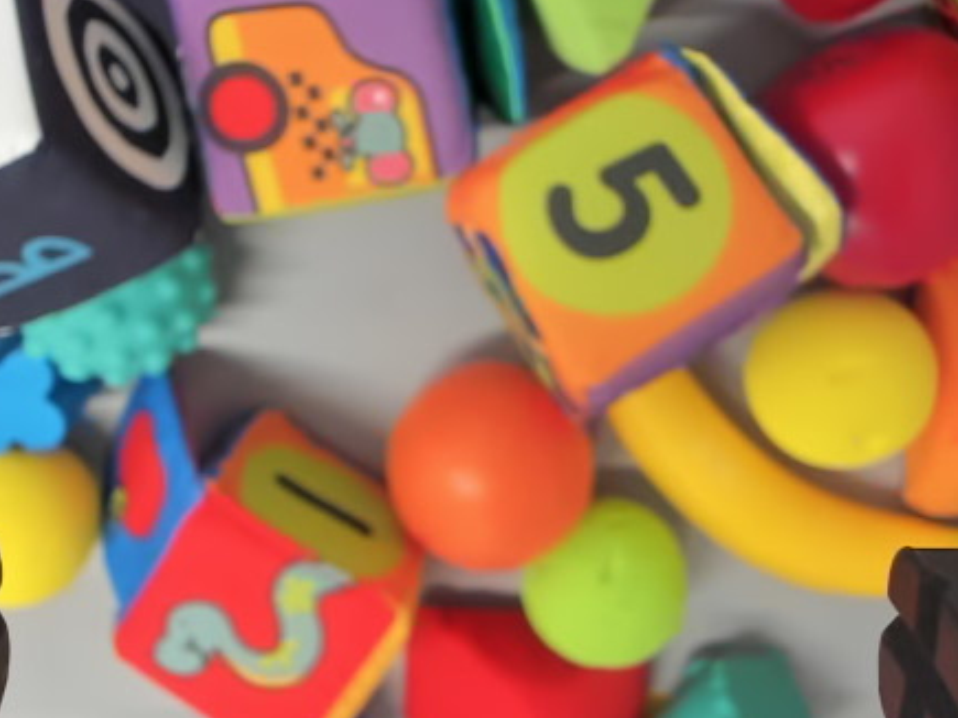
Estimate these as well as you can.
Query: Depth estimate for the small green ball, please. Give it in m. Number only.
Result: 0.387
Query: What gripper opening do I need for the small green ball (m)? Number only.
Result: 0.059
